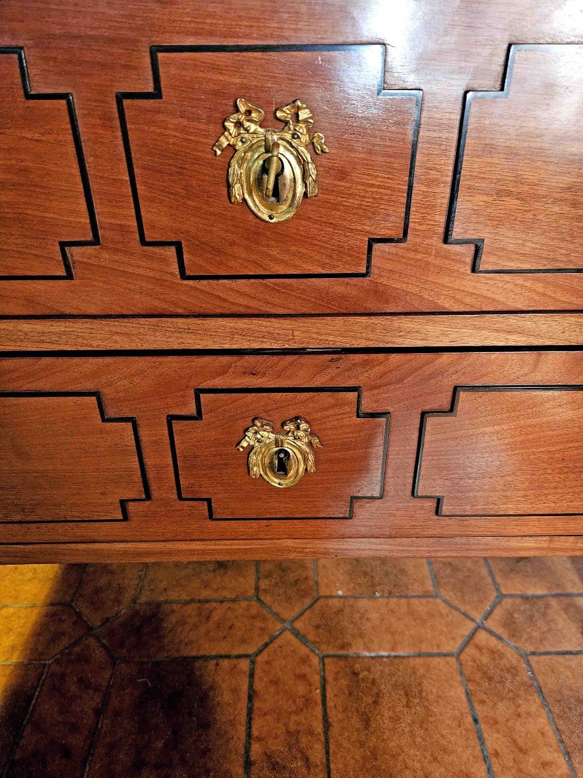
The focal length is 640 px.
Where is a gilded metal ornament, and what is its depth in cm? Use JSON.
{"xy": [271, 159], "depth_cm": 44.6}
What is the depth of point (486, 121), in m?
0.445
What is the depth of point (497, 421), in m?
0.553
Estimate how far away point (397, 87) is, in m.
0.438
